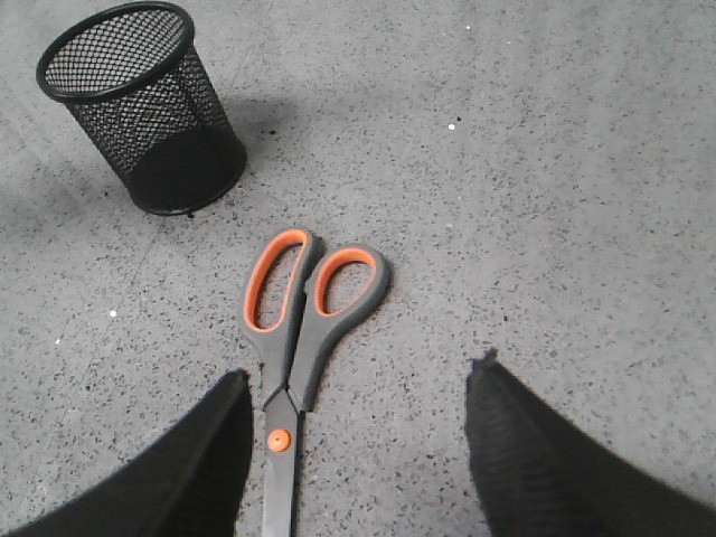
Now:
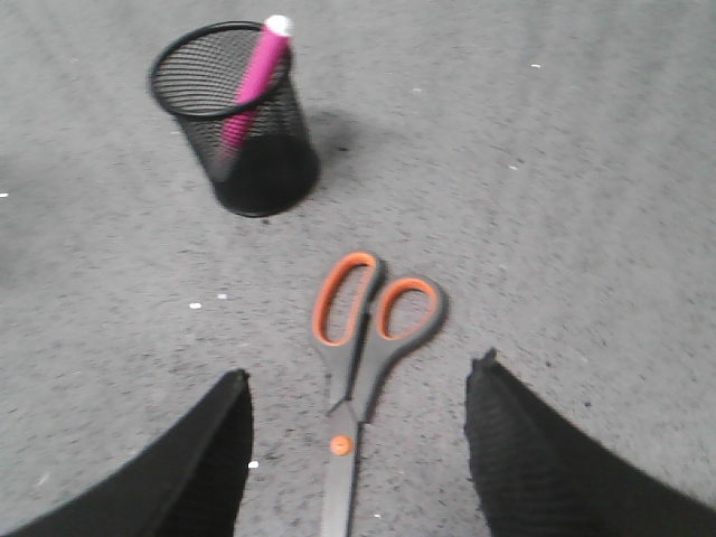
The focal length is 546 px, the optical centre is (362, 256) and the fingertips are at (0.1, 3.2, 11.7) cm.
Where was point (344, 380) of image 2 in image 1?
[280, 368]
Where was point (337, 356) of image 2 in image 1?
[271, 343]
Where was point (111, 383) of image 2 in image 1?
[18, 411]
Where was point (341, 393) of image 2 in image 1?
[277, 382]
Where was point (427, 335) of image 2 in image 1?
[371, 306]
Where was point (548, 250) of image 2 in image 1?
[495, 202]
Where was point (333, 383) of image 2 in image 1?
[268, 373]
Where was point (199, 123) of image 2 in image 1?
[92, 107]
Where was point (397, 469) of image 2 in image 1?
[347, 458]
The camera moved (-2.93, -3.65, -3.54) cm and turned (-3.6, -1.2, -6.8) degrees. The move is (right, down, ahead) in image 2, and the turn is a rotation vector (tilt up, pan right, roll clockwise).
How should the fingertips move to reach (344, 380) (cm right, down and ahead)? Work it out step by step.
Match in image 1: (280, 368)
Lens distortion: small
Corrected for the turn = (280, 368) rotated by (3.6, 1.2, 6.8) degrees = (282, 323)
Disparity in x = 282 − 344 = -62 px
Pixels from centre = 282 − 362 = -80 px
Depth = (focal length × move right − pixels from centre × move ahead) ÷ disparity = (546 × (-2.93) − (-80) × (-3.54)) ÷ (-62) = (-1599.78 − 283.2) ÷ (-62) = -1882.98 ÷ (-62) = 30.4 cm
Right of the camera = (x − centre x) × depth ÷ focal length = (344 − 362) × 30.4 ÷ 546 = -1.0 cm
Down from the camera = (y − centre y) × depth ÷ focal length = (380 − 256) × 30.4 ÷ 546 = 6.9 cm
Offset = (right, down, depth) − fingertips = (-1.0, 6.9, 30.4) − (0.1, 3.2, 11.7) = (-1.1, 3.7, 18.7) cm
Between the fingers? no
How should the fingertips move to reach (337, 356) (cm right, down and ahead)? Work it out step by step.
Match in image 1: (271, 343)
Lens distortion: small
Corrected for the turn = (271, 343) rotated by (3.6, 1.2, 6.8) degrees = (276, 297)
Disparity in x = 276 − 337 = -61 px
Pixels from centre = 276 − 362 = -86 px
Depth = (focal length × move right − pixels from centre × move ahead) ÷ disparity = (546 × (-2.93) − (-86) × (-3.54)) ÷ (-61) = (-1599.78 − 304.44) ÷ (-61) = -1904.22 ÷ (-61) = 31.2 cm
Right of the camera = (x − centre x) × depth ÷ focal length = (337 − 362) × 31.2 ÷ 546 = -1.4 cm
Down from the camera = (y − centre y) × depth ÷ focal length = (356 − 256) × 31.2 ÷ 546 = 5.7 cm
Offset = (right, down, depth) − fingertips = (-1.4, 5.7, 31.2) − (0.1, 3.2, 11.7) = (-1.5, 2.5, 19.5) cm
Between the fingers? no
